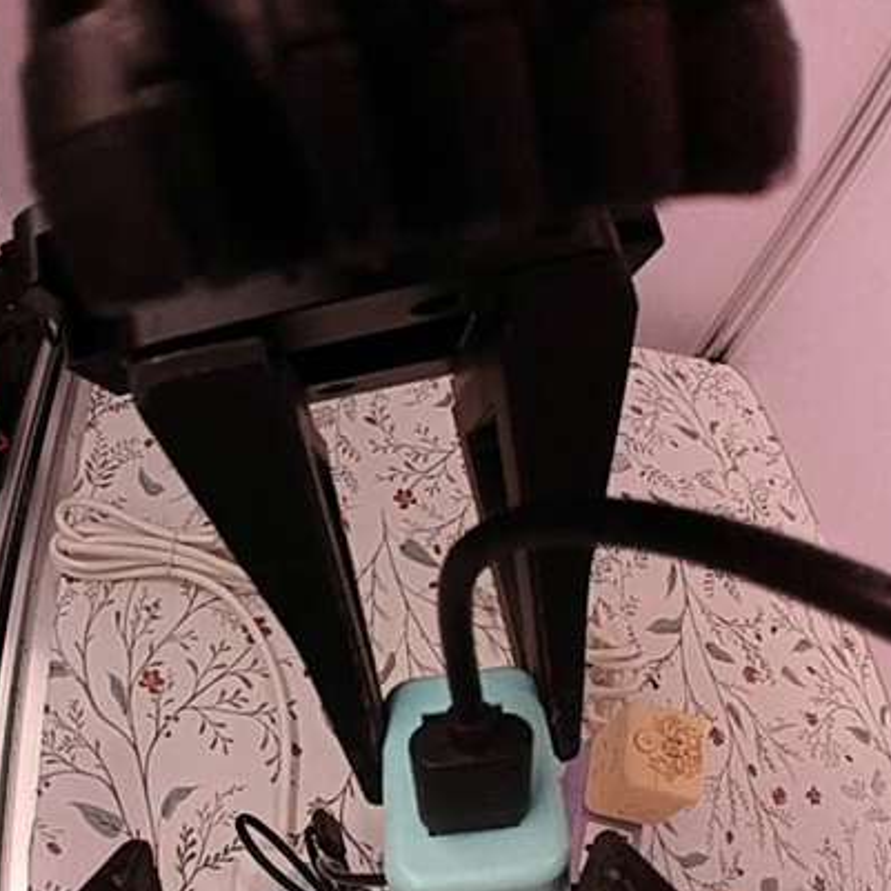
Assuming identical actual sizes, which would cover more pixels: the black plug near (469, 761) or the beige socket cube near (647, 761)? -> The black plug.
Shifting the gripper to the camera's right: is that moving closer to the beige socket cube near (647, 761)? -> Yes.
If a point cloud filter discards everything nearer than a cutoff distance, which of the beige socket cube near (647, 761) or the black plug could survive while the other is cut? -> The beige socket cube.
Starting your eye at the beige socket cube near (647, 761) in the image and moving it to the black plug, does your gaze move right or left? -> Left.
